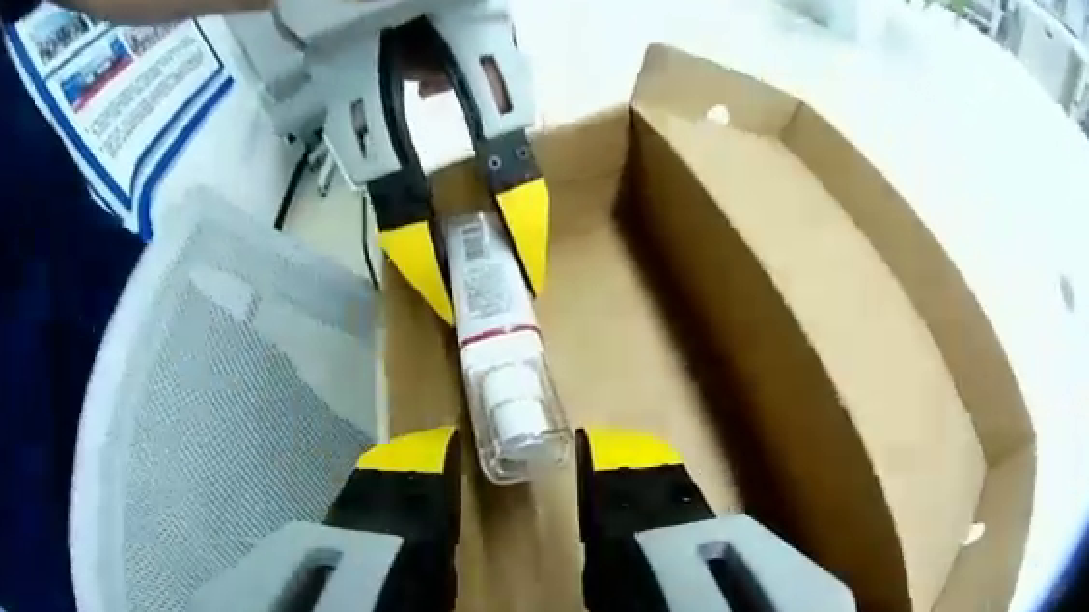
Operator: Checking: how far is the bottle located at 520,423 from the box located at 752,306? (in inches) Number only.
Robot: 4.4
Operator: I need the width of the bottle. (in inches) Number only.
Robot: 1.1
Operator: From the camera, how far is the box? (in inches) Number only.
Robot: 5.9
